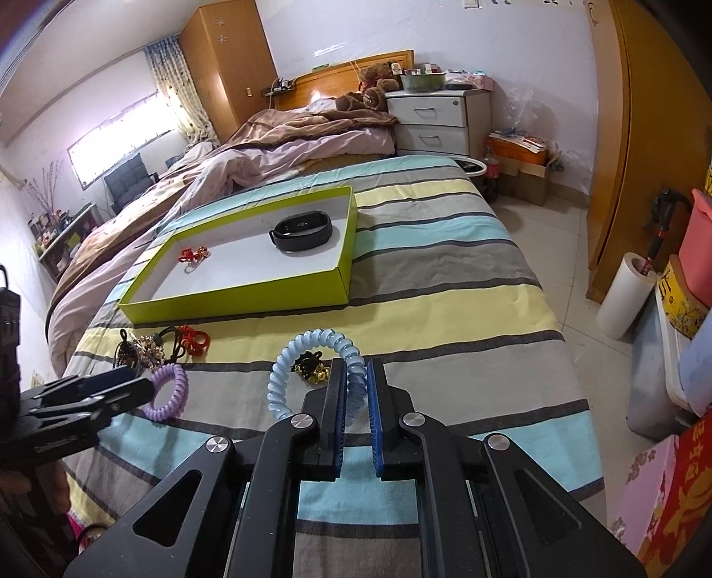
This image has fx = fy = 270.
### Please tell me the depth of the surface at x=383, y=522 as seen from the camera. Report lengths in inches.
3.8 inches

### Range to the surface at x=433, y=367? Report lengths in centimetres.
15.4 centimetres

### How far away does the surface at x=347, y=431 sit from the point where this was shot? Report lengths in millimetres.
138 millimetres

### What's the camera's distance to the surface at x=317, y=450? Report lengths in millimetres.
66 millimetres

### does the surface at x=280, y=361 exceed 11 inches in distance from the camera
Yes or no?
No

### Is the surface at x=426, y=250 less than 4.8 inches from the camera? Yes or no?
No

